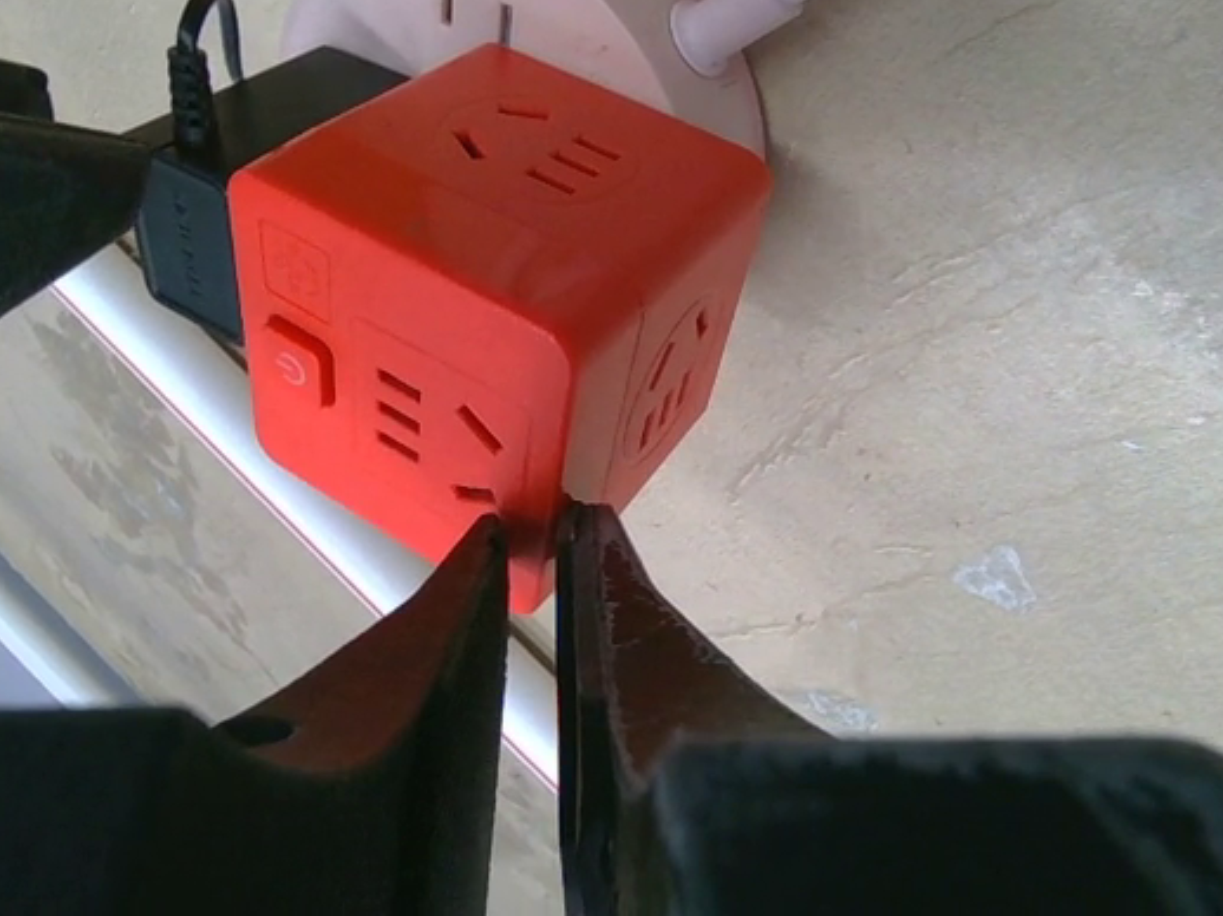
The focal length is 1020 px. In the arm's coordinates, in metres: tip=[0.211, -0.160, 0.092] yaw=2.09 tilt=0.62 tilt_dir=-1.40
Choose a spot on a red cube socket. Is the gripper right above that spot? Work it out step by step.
Red cube socket: at (496, 232)
Where the gripper would land: (639, 433)
Offset right in the image ~ -0.014 m
Offset up in the image ~ 0.040 m
Image right, in the arm's axes = (cos(yaw), sin(yaw)) = (cos(2.09), sin(2.09)) = (-0.496, 0.868)
Image up, in the arm's axes = (-sin(yaw), cos(yaw)) = (-0.868, -0.496)
Move = offset right * image right + offset up * image up = -0.014 * (-0.496, 0.868) + 0.040 * (-0.868, -0.496) = (-0.028, -0.032) m
Goal = tip + move = (0.211, -0.160) + (-0.028, -0.032) = (0.183, -0.192) m
Distance to move = sqrt((-0.028)**2 + (-0.032)**2) = 0.043 m
Lined up (within 0.02 m)? 0.043 >= 0.02, so no
